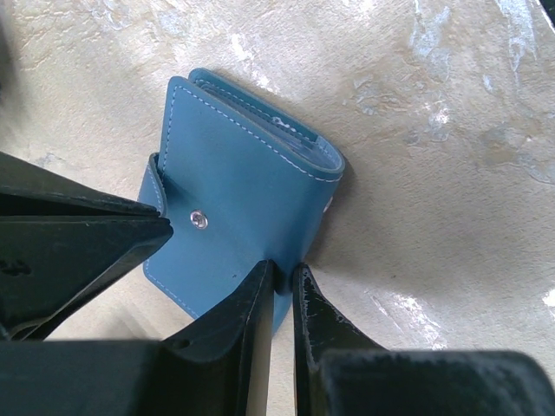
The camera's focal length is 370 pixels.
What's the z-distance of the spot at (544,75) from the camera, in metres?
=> 0.099 metres
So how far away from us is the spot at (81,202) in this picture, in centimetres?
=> 10.6 centimetres
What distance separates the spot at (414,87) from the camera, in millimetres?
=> 116 millimetres
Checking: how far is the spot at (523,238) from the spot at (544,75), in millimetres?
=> 49 millimetres
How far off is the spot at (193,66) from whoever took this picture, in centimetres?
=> 15.6 centimetres
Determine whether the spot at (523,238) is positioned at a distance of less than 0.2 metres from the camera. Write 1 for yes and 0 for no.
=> 1
